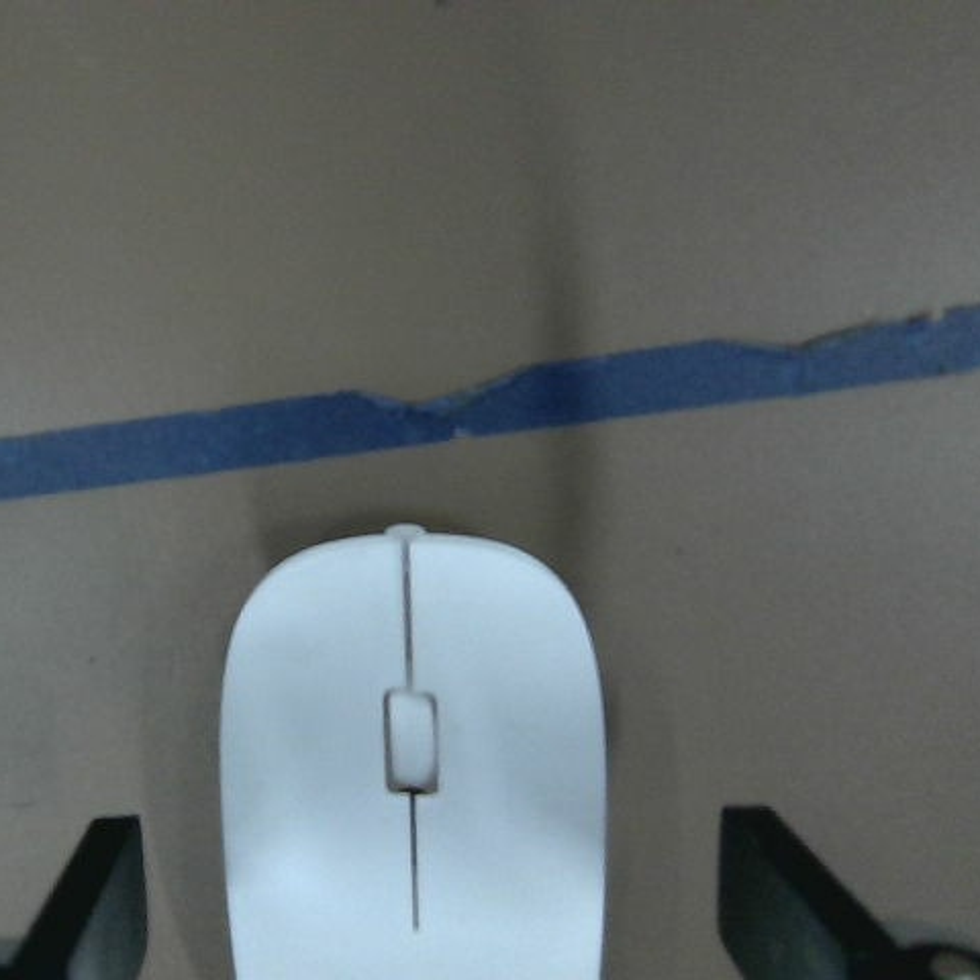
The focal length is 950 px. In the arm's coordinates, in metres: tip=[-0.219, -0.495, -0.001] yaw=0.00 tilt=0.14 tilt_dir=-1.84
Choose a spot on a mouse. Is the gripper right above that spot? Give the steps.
Mouse: at (413, 713)
Going straight down, the gripper lands at: (425, 831)
Offset right in the image ≈ -0.002 m
Offset up in the image ≈ 0.030 m
Image right, in the arm's axes = (cos(yaw), sin(yaw)) = (cos(0.00), sin(0.00)) = (1.000, 0.000)
Image up, in the arm's axes = (-sin(yaw), cos(yaw)) = (0.000, 1.000)
Move = offset right · image right + offset up · image up = -0.002 · (1.000, 0.000) + 0.030 · (0.000, 1.000) = (-0.002, 0.030) m
New position = tip + move = (-0.219, -0.495) + (-0.002, 0.030) = (-0.221, -0.465) m
Length of the move = √((-0.002)² + 0.030²) = 0.030 m
Lined up (within 0.02 m)? 0.030 ≥ 0.02, so no
